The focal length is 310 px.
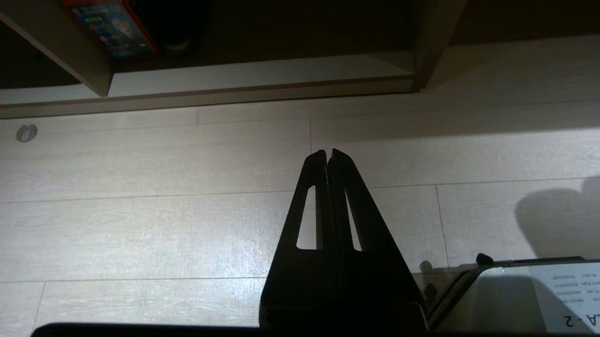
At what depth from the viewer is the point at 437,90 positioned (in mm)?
782

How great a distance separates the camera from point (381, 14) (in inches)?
30.83

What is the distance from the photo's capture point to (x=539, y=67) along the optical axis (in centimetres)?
77.5

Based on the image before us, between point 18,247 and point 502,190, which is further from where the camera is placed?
point 18,247

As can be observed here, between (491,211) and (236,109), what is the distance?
0.666 metres

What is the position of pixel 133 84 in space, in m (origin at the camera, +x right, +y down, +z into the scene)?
(-0.434, -0.224, 0.790)

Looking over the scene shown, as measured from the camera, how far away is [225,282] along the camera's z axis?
677 mm

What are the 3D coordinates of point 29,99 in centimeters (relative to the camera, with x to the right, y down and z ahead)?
(-72.6, -19.1, 81.1)

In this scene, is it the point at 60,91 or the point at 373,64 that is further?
the point at 60,91

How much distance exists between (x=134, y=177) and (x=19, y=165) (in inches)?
13.89

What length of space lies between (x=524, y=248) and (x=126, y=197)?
93.4 cm

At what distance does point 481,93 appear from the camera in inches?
30.20

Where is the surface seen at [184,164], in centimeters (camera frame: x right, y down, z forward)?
(-29.8, -1.8, 78.5)

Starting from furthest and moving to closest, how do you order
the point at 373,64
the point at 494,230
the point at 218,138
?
the point at 218,138 → the point at 373,64 → the point at 494,230

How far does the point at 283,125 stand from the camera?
0.794m

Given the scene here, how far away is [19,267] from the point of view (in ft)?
2.450

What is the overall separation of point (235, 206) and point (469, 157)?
568mm

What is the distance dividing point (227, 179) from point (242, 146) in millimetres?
93

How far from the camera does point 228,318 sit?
0.652 metres

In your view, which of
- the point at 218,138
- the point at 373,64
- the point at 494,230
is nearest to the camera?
the point at 494,230

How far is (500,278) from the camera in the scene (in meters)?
0.412

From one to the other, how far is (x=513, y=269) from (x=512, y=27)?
71.5 cm

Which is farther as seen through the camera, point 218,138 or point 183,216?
point 218,138
